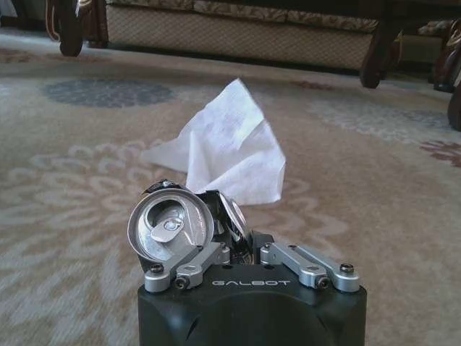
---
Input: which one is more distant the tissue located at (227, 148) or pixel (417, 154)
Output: pixel (417, 154)
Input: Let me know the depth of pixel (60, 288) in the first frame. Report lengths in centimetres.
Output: 22.2
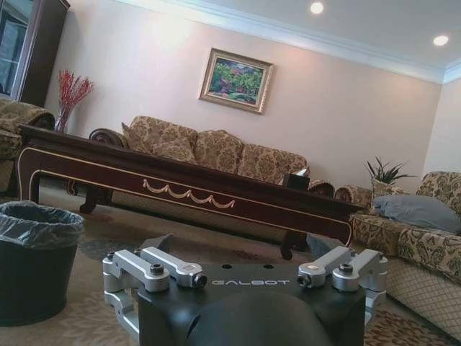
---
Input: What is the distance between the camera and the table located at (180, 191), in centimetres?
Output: 136.4
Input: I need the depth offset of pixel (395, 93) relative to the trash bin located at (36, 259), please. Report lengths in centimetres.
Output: 284.7
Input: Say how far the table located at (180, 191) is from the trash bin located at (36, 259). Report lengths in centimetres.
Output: 71.8
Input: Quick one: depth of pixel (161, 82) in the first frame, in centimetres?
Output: 100.5
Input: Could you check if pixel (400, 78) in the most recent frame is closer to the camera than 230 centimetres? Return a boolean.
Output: False
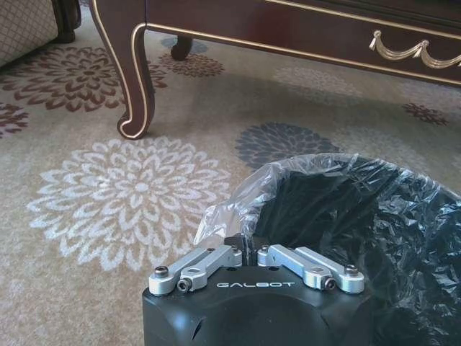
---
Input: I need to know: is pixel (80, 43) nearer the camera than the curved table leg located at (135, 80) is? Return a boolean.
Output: False
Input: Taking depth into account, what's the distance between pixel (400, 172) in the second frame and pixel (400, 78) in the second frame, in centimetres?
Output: 120.1
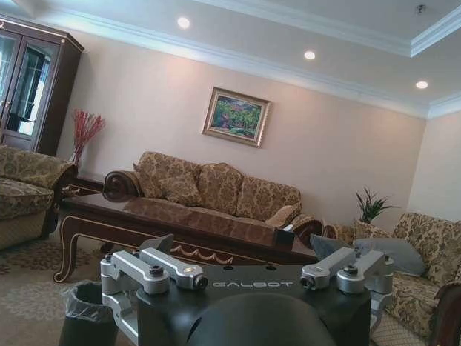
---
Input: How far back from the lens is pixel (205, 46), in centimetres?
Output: 381.7
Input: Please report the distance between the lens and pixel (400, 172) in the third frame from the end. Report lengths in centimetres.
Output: 354.8
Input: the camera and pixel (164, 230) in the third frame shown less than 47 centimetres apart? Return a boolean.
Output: False
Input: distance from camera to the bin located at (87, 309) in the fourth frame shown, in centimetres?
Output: 107.9
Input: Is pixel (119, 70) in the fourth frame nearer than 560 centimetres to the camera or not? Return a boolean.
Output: True
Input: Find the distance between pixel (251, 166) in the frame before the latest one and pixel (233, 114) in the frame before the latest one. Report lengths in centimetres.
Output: 29.6
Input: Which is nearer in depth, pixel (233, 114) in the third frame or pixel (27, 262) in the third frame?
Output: pixel (27, 262) in the third frame
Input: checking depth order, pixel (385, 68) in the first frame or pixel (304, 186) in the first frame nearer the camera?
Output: pixel (304, 186) in the first frame
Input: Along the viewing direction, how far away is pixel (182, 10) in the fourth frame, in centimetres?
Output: 312.2
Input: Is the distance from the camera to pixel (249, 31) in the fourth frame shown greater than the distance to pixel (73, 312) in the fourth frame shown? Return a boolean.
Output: True
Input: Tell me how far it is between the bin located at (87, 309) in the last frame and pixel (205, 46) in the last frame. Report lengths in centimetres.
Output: 350.2
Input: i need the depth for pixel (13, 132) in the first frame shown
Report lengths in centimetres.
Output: 49.0
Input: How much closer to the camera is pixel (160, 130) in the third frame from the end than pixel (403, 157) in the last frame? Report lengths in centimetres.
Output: 87.0
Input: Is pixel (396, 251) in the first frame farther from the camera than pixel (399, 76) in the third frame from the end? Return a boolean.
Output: False
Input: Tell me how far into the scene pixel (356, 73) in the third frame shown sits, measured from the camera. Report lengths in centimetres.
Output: 164.3
